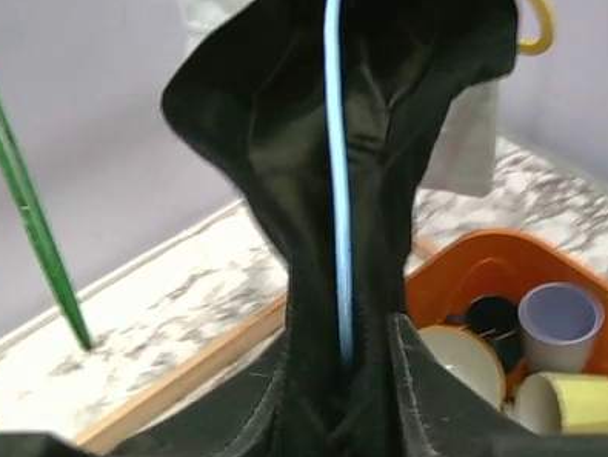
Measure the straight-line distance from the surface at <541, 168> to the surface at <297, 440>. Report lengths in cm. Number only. 92.7
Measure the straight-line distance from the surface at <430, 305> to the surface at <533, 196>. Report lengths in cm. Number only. 35.3
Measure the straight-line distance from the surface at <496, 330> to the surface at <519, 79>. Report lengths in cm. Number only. 54.7
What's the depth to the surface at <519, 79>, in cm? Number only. 99.9
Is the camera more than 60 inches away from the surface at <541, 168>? no
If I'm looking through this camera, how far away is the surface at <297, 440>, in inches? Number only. 4.4
